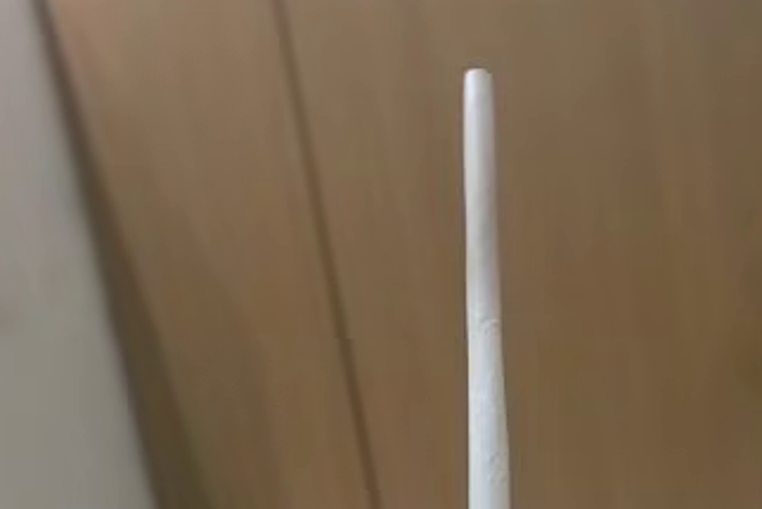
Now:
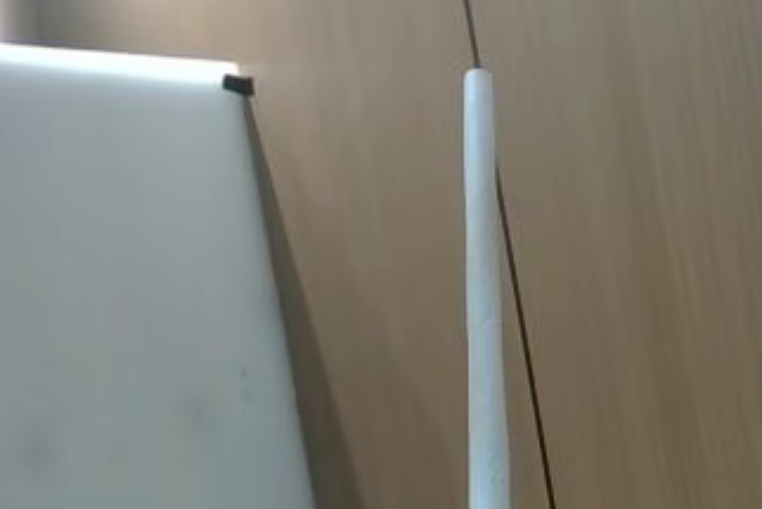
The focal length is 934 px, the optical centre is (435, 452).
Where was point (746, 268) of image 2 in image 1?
[521, 155]
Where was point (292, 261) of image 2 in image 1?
[93, 152]
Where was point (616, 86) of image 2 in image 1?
out of view
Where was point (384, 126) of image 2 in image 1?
[178, 7]
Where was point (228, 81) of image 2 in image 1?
out of view
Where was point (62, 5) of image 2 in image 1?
out of view
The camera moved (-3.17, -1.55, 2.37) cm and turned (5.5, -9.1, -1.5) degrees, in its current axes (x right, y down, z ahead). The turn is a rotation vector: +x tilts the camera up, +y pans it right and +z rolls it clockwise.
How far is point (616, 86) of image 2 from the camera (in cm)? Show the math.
Same point in image 1: out of view, so can't triangulate
Depth by eye ~ 55.0 cm
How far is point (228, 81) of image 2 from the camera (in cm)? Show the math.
Same point in image 1: out of view, so can't triangulate
Depth by eye ~ 92.2 cm
